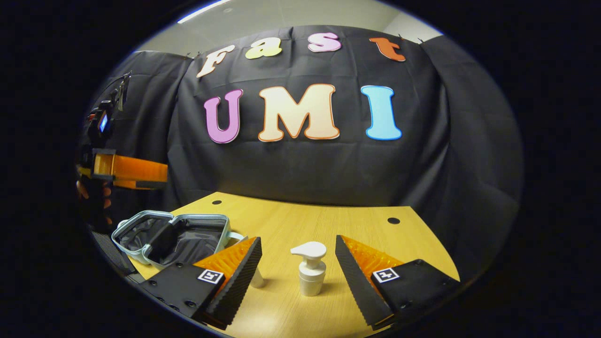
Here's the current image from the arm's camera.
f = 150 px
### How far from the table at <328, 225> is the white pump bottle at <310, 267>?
36.6cm

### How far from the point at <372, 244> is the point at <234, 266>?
46.3cm

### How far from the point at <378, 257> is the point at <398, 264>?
2.1cm

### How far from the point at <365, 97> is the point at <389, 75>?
24.5cm

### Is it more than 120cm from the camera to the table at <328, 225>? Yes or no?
no

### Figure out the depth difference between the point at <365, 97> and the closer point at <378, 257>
48.3cm

